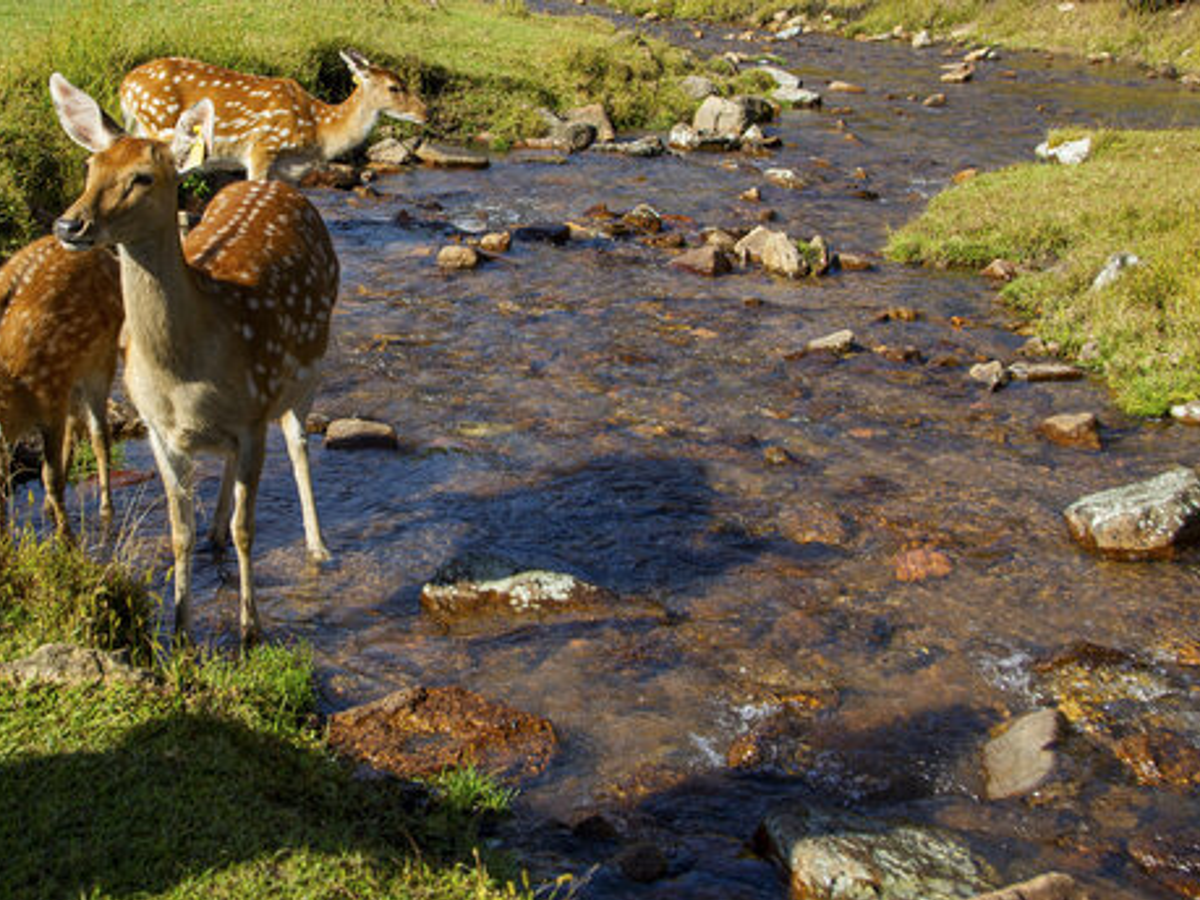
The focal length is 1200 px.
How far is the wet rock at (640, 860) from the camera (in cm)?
496.1
